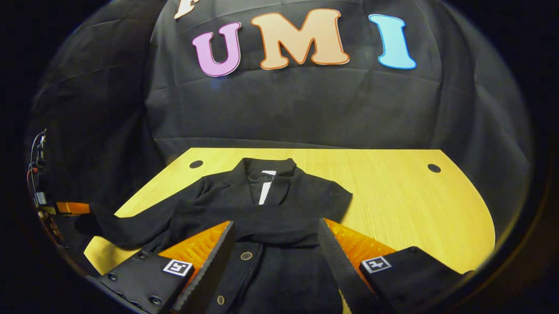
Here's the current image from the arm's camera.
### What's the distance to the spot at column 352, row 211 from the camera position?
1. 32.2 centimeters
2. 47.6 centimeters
1.

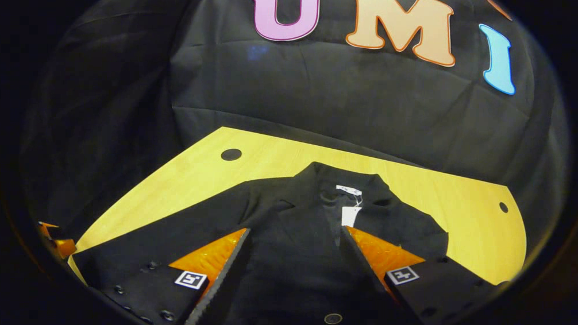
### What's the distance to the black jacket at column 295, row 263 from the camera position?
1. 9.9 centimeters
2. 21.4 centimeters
2.

